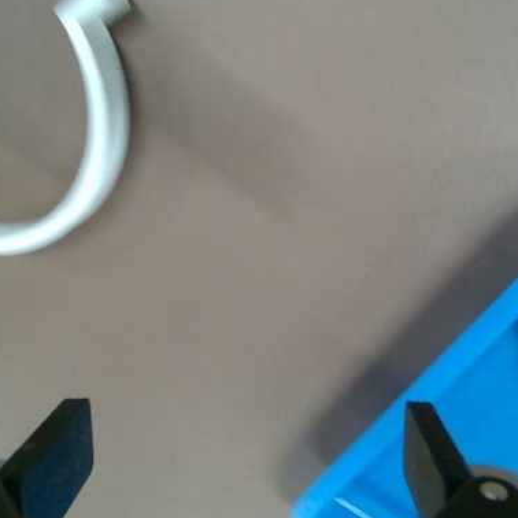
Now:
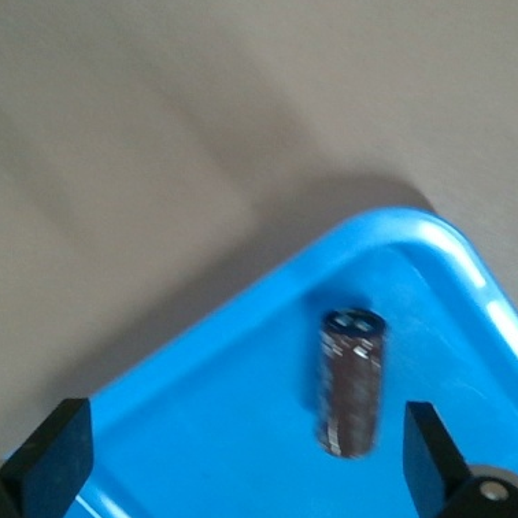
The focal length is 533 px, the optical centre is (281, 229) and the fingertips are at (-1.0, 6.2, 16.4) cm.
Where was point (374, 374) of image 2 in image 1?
out of view
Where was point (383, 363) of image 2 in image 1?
out of view
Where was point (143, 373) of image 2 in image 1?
[400, 411]
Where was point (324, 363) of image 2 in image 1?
out of view
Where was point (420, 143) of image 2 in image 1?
out of view
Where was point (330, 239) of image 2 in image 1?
out of view
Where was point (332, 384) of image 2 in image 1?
out of view
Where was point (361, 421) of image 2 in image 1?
out of view
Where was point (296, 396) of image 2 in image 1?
out of view
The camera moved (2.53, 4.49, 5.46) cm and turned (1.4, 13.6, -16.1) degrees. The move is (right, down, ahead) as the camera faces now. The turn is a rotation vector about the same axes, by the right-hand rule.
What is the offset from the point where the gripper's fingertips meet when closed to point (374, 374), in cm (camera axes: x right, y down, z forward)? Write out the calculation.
Same point in image 1: out of view, so can't triangulate
Estimated depth: about 22.5 cm
Right of the camera = (x - centre x) * depth / focal length = (374 - 281) * 22.5 / 533 = 3.9 cm
Down from the camera = (y - centre y) * depth / focal length = (374 - 229) * 22.5 / 533 = 6.1 cm
From the fingertips = (right, down, depth) - fingertips = (3.9, 6.1, 22.5) - (-1.0, 6.2, 16.4) = (4.9, -0.1, 6.1) cm
Would closing now pinch that exact spot? no
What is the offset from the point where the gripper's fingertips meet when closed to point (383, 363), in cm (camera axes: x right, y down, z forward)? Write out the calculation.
Same point in image 1: out of view, so can't triangulate
Estimated depth: about 22.8 cm
Right of the camera = (x - centre x) * depth / focal length = (383 - 281) * 22.8 / 533 = 4.4 cm
Down from the camera = (y - centre y) * depth / focal length = (363 - 229) * 22.8 / 533 = 5.7 cm
From the fingertips = (right, down, depth) - fingertips = (4.4, 5.7, 22.8) - (-1.0, 6.2, 16.4) = (5.4, -0.5, 6.4) cm
Would closing now pinch that exact spot? no
